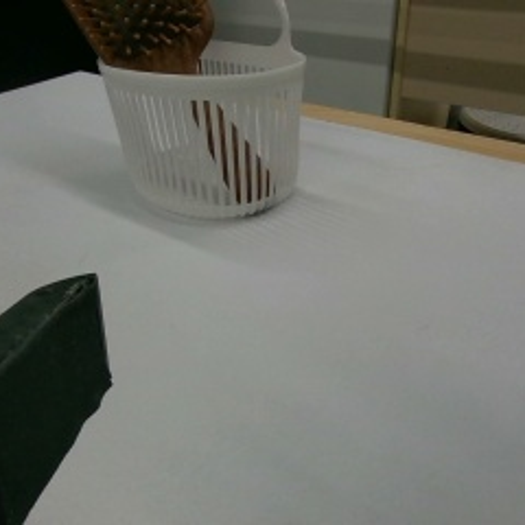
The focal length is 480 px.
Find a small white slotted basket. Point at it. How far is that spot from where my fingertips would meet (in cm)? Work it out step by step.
Where the fingertips would meet: pixel (316, 289), depth ≈ 11.2 cm
Small white slotted basket: pixel (206, 125), depth ≈ 27.9 cm
Ahead = object depth − fingertip depth = 27.9 − 11.2 = 16.7 cm
Right of the fingertips ≈ -5.1 cm
Down from the fingertips ≈ -8.6 cm
Total distance = √(ahead² + right² + down²) = √(16.7² + (-5.1)² + (-8.6)²) = 19.5 cm
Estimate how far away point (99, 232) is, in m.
0.312
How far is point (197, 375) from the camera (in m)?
0.210
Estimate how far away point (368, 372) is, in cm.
20.9
